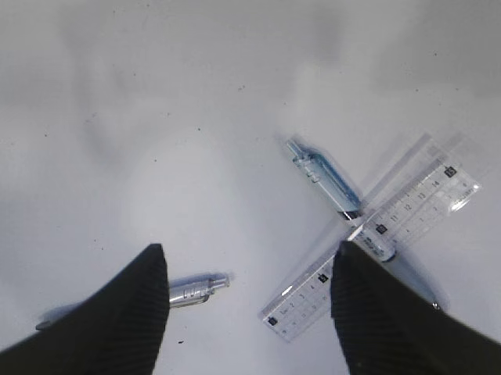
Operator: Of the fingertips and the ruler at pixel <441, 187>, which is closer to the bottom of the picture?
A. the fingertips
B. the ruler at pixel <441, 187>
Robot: A
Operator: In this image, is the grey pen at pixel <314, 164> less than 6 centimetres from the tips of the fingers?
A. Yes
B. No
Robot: B
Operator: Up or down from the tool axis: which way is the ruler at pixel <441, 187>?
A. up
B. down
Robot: B
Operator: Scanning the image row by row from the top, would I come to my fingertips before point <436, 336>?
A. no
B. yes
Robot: B
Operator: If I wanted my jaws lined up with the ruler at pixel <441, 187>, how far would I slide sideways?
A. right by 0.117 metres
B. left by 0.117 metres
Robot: A
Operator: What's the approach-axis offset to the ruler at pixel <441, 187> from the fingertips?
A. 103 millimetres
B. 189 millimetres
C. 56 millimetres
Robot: A
